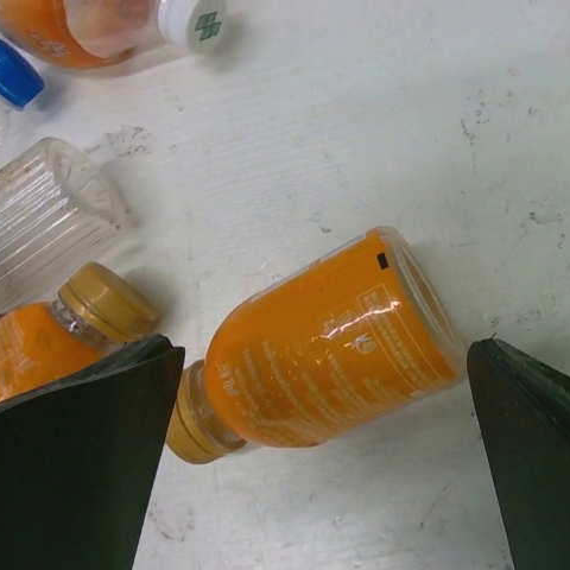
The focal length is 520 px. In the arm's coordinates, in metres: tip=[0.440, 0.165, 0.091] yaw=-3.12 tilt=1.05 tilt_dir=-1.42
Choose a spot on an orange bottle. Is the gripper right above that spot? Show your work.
Orange bottle: pixel (335, 347)
Spot straight below the gripper: (337, 349)
Error right in the picture ≈ -0.001 m
Error up in the picture ≈ 0.001 m
Picture right, in the arm's axes = (cos(yaw), sin(yaw)) = (cos(-3.12), sin(-3.12)) = (-1.000, -0.022)
Picture up, in the arm's axes = (-sin(yaw), cos(yaw)) = (0.022, -1.000)
Move = error right · picture right + error up · picture up = -0.001 · (-1.000, -0.022) + 0.001 · (0.022, -1.000) = (0.001, -0.001) m
Target = tip + move = (0.440, 0.165) + (0.001, -0.001) = (0.441, 0.164) m
Distance to move = √(0.001² + (-0.001)²) = 0.001 m
Lined up (within 0.02 m)? 0.001 < 0.02, so yes
